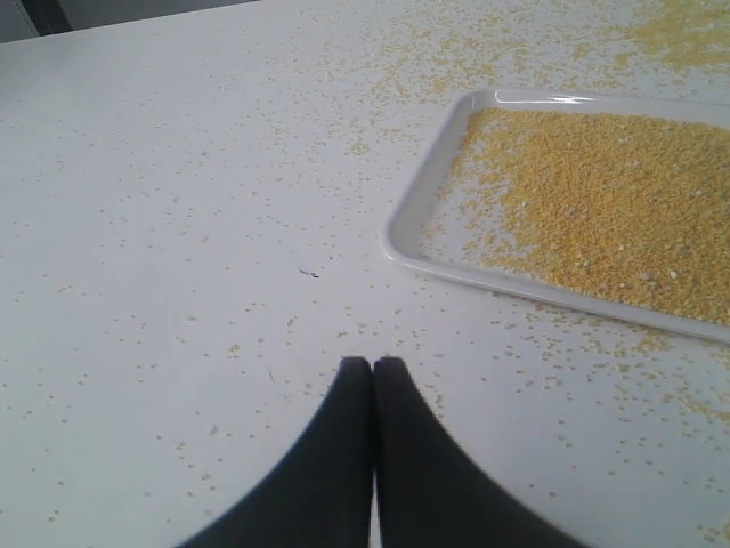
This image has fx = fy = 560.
Find the distance between the surface at (323, 239) and the flat white rectangular tray at pixel (411, 216). Use a full sentence.
Going straight from the surface at (323, 239) to the flat white rectangular tray at pixel (411, 216) covers 2.2 inches.

How far does the camera sit from the flat white rectangular tray at pixel (411, 216)? Use a full sentence.
The distance between the lens and the flat white rectangular tray at pixel (411, 216) is 13.5 inches.

How much farther off is the surface at (129, 461) than the surface at (545, 492)? Use a full sentence.
Subtracting the depth of the surface at (545, 492) from that of the surface at (129, 461) gives 1.4 inches.

What is the depth value of the surface at (323, 239)? Use a full sentence.
The estimated depth of the surface at (323, 239) from the camera is 13.6 inches.

In terms of distance to the camera, which is greater: the surface at (74, 289) or the surface at (306, 154)? Use a full sentence.
As for the surface at (74, 289) and the surface at (306, 154), the farther away is the surface at (306, 154).

